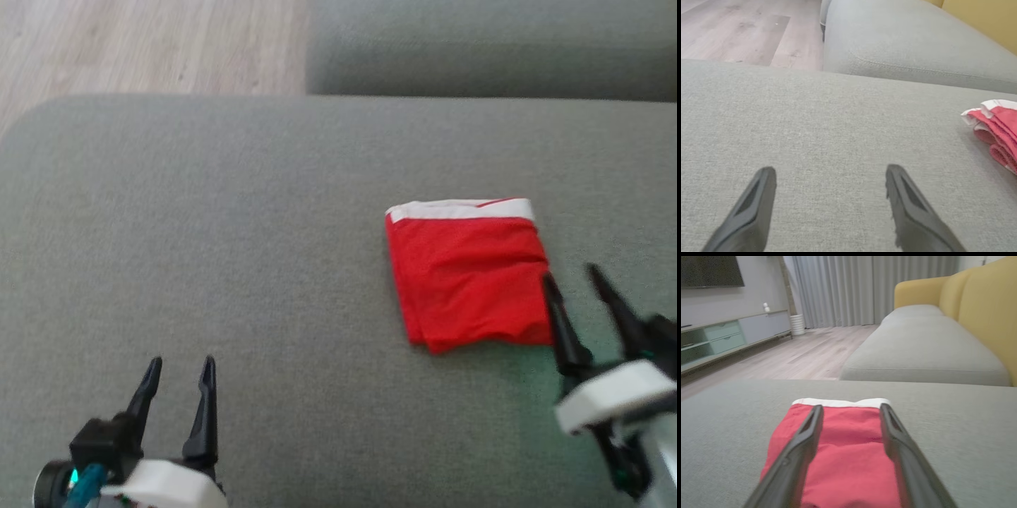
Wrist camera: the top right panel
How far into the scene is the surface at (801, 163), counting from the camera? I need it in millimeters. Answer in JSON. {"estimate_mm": 254}
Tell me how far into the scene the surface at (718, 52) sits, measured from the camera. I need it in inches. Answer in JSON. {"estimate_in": 58.4}
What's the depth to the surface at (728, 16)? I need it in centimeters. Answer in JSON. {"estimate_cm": 208.3}
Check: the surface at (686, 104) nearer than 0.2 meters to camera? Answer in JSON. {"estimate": false}
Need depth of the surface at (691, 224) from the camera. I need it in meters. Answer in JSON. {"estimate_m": 0.187}
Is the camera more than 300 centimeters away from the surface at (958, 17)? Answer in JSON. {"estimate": false}
